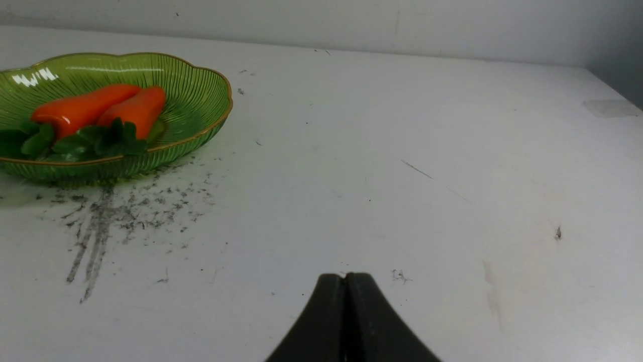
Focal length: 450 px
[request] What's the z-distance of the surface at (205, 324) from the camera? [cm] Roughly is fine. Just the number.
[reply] 28
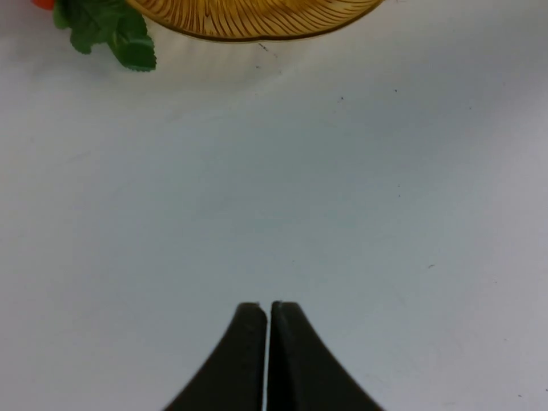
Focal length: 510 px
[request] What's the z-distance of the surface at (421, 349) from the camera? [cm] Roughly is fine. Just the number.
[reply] 35
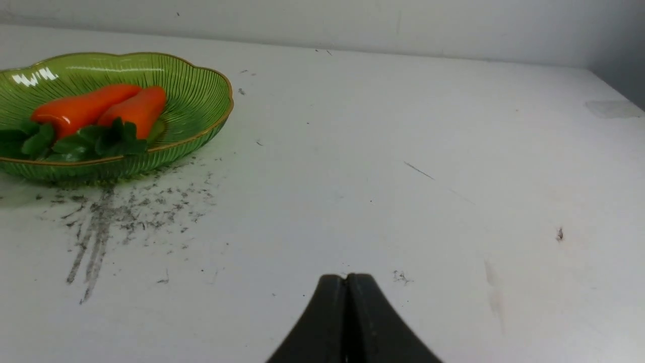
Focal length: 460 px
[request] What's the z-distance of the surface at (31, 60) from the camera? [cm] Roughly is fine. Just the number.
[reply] 60
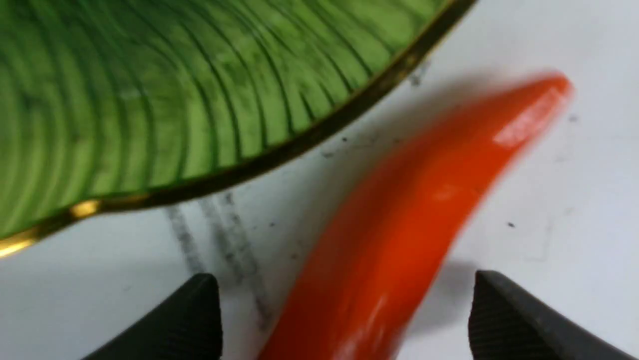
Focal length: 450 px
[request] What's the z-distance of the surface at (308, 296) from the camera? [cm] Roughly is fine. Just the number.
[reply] 11
